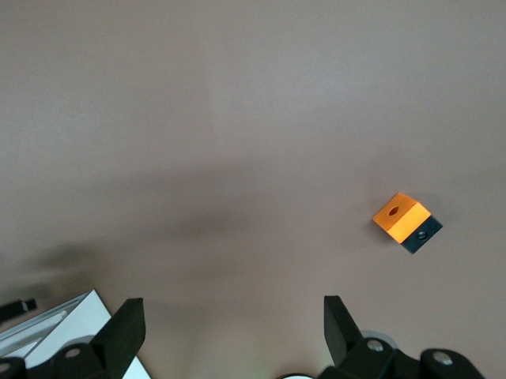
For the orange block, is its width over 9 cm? no
